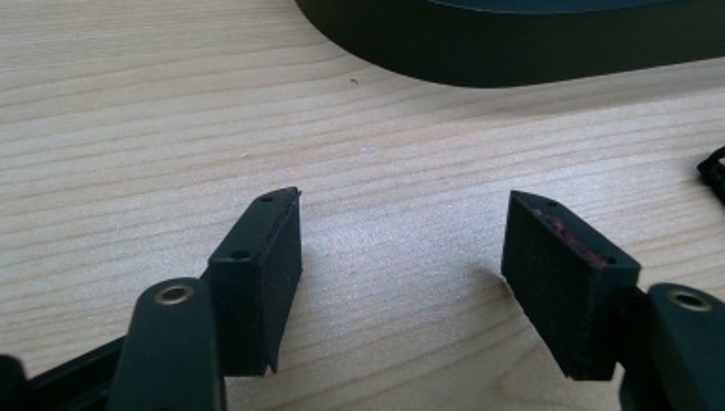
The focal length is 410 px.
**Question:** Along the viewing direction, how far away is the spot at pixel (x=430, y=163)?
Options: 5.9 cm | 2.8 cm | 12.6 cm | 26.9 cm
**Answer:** 12.6 cm

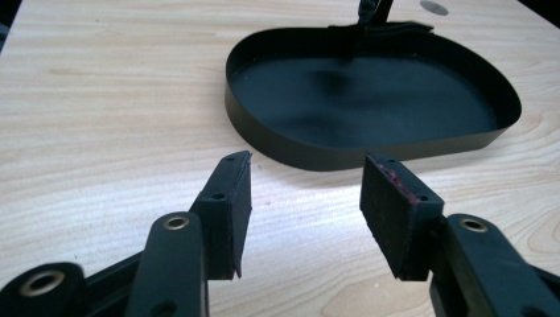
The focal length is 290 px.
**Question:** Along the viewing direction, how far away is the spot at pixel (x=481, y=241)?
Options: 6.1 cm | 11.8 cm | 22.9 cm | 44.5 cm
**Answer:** 6.1 cm

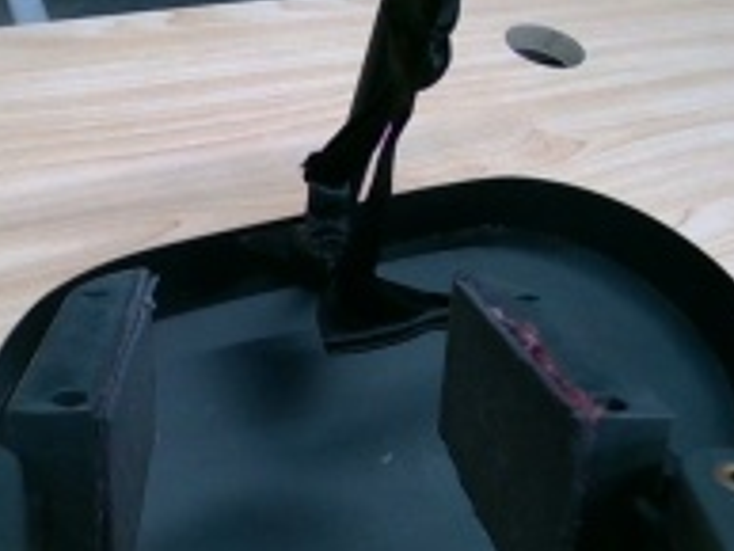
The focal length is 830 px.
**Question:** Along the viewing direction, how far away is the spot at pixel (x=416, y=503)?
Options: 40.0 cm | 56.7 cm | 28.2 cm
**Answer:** 28.2 cm

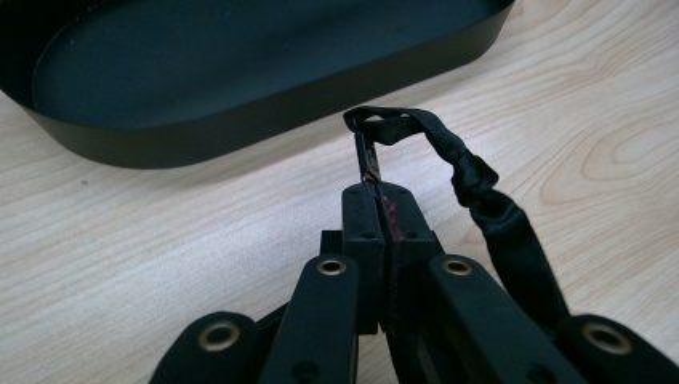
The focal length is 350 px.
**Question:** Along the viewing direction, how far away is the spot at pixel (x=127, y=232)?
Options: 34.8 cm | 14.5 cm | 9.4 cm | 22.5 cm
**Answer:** 14.5 cm

